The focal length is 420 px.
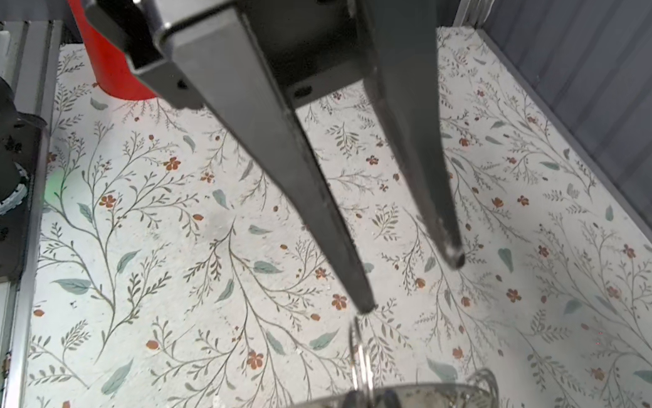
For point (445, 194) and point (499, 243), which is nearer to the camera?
point (445, 194)

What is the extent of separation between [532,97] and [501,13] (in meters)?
0.203

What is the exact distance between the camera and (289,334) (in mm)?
425

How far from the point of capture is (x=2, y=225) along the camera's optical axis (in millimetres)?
456

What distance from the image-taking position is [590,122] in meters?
0.635

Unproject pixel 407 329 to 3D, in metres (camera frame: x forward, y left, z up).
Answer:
(0.436, -0.086, -0.120)

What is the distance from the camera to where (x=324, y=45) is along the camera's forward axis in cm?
14.2

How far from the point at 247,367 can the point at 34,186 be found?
11.91 inches

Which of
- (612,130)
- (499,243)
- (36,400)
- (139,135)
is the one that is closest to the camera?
(36,400)

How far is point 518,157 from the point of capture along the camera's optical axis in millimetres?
600

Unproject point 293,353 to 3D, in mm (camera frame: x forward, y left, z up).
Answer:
(414, 29, -131)

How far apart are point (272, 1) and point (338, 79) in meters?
0.048

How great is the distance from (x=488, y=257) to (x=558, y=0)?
45.5 cm

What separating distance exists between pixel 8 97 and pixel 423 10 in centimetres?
43.5

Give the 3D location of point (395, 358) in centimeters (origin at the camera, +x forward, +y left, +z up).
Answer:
(41.9, -7.0, -14.0)

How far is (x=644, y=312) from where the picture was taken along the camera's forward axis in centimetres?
46.9

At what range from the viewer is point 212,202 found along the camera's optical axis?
505mm

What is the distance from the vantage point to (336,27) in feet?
0.435

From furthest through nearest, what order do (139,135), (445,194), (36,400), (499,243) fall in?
(139,135) → (499,243) → (36,400) → (445,194)

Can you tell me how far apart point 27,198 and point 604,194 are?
2.363ft

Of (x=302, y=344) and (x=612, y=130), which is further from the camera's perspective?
(x=612, y=130)

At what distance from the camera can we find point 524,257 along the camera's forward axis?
0.499 meters

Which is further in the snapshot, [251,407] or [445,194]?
[251,407]
